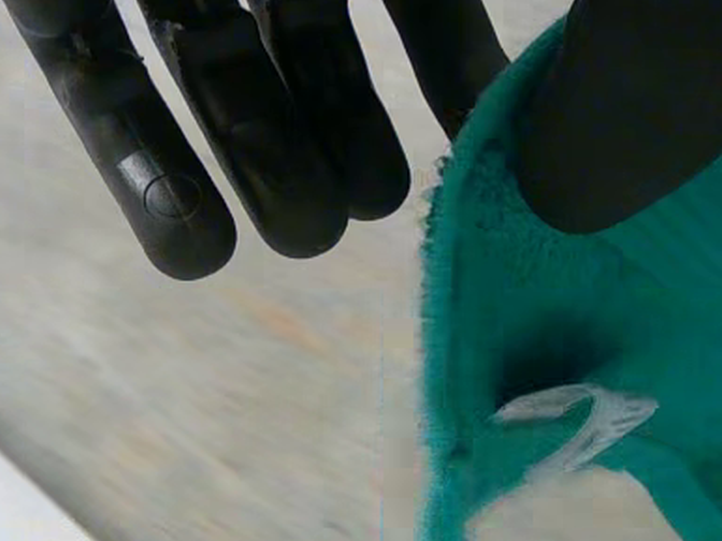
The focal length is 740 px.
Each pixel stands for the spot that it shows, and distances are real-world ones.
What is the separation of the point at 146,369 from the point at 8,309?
148 mm

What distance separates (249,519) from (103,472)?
5.11 inches

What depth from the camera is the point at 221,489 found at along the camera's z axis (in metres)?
0.56

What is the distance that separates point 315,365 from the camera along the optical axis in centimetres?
56.2

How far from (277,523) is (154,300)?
205mm

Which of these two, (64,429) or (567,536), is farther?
(64,429)

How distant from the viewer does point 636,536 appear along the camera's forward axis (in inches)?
18.88

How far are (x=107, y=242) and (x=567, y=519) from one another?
1.401ft

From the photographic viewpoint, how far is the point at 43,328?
631 mm

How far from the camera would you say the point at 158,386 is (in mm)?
593

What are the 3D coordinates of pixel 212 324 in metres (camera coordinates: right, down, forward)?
(-0.118, 0.043, 0.591)

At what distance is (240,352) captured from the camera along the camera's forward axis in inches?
22.83

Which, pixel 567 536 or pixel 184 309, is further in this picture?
pixel 184 309

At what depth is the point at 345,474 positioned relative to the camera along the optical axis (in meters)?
0.54

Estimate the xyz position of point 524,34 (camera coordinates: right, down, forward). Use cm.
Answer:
(12.8, -18.4, 56.8)

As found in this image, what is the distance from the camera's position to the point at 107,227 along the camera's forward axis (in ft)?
2.08

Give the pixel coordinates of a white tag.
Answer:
(610, 422)

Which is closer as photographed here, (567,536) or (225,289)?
(567,536)
